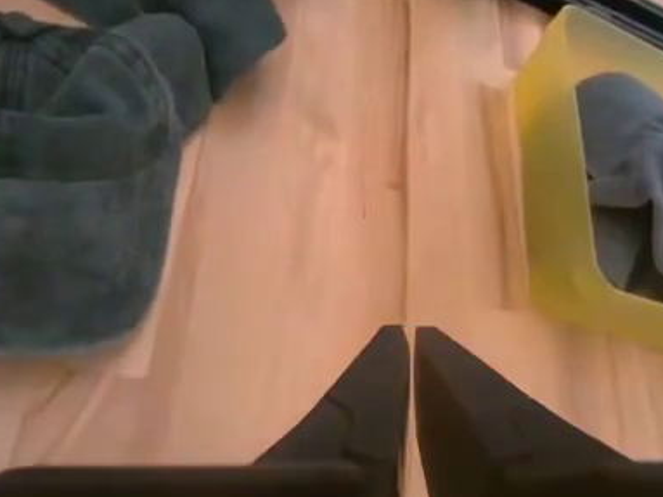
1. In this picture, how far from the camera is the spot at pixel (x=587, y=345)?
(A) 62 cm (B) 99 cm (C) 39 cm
(C) 39 cm
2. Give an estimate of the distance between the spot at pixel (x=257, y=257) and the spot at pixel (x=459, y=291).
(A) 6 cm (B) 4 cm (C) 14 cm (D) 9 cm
(C) 14 cm
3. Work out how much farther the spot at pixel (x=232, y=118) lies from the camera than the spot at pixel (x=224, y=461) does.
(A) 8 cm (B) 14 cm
(A) 8 cm
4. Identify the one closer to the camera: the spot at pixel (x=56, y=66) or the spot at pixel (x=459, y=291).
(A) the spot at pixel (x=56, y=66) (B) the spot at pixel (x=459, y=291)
(A) the spot at pixel (x=56, y=66)
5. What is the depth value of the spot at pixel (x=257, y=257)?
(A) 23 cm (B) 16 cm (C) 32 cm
(C) 32 cm
